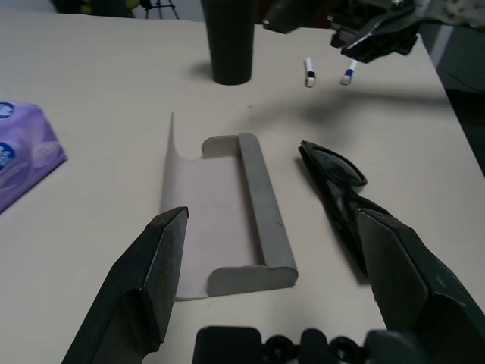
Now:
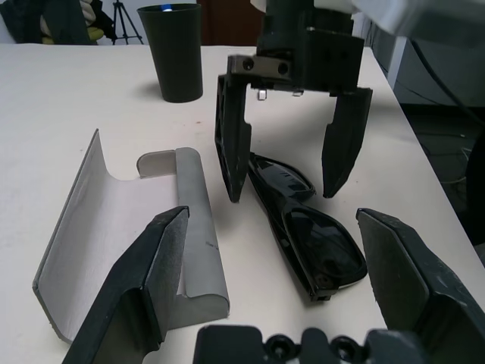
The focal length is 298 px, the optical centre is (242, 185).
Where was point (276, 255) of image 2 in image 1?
[332, 238]
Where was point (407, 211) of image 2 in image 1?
[453, 207]
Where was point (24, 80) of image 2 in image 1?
[79, 53]
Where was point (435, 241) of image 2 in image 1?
[480, 237]
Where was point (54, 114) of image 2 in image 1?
[113, 90]
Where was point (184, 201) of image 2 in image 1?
[253, 184]
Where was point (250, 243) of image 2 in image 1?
[308, 225]
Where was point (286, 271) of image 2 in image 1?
[342, 252]
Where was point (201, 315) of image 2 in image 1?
[272, 282]
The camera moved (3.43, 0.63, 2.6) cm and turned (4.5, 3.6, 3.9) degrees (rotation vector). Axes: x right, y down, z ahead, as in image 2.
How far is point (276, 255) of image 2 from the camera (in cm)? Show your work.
Same point in image 1: (332, 238)
Lens distortion: small
With the camera's turn undone = (332, 238) rotated by (-4.5, -3.6, -3.9) degrees = (317, 256)
Disparity in x = 317 - 276 = 41 px
Pixels from centre = 317 - 242 = 75 px
Depth = (focal length · move right - pixels from centre · move ahead) / disparity = (298 · 3.43 - 75 · 2.6) / 41 = (1022.14 - 195) / 41 = 827.14 / 41 = 20.2 cm
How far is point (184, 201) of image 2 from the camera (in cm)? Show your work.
Same point in image 1: (253, 184)
Lens distortion: small
With the camera's turn undone = (253, 184) rotated by (-4.5, -3.6, -3.9) degrees = (235, 207)
Disparity in x = 235 - 184 = 51 px
Pixels from centre = 235 - 242 = -7 px
Depth = (focal length · move right - pixels from centre · move ahead) / disparity = (298 · 3.43 - (-7) · 2.6) / 51 = (1022.14 - (-18.2)) / 51 = 1040.34 / 51 = 20.4 cm
